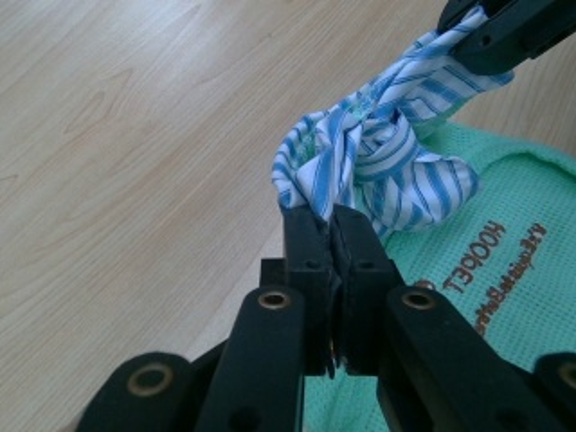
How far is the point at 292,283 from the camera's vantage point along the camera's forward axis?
0.077m

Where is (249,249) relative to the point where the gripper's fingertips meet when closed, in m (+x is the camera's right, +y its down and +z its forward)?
(-0.028, 0.010, 0.088)

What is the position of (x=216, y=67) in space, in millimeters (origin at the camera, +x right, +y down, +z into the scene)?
(-47, -97, 254)

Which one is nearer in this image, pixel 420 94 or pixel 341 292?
pixel 341 292

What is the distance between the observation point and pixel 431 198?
5.77 inches

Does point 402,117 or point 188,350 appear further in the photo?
point 188,350

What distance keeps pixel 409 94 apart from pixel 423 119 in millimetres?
13

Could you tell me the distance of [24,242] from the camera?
0.690 feet

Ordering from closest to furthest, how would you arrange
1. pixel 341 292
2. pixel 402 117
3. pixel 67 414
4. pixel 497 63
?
pixel 341 292
pixel 402 117
pixel 497 63
pixel 67 414

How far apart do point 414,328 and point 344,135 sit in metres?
0.056

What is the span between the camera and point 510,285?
184mm

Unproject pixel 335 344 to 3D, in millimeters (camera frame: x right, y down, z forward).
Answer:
(10, 27, 83)

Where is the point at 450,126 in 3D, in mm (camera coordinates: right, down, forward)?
(92, -50, 221)

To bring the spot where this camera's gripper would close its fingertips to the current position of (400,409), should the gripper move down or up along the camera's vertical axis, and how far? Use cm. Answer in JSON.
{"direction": "down", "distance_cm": 2.5}

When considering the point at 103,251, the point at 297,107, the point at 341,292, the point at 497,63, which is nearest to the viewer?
the point at 341,292

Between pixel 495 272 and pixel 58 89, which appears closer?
pixel 495 272

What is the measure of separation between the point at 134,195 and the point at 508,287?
0.199 meters

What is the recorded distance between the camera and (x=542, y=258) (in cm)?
18.8

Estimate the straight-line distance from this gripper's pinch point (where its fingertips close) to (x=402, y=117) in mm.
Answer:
44

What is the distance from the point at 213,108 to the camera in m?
0.241

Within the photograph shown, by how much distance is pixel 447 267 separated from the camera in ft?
0.619

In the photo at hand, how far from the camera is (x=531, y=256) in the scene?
0.189 metres

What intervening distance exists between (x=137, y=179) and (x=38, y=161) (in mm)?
66

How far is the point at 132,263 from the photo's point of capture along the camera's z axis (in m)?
0.202

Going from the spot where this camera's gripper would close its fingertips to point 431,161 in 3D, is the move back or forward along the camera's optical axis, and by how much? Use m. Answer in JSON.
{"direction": "forward", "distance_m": 0.037}

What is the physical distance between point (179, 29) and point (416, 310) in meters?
0.270

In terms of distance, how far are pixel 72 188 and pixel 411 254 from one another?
0.190m
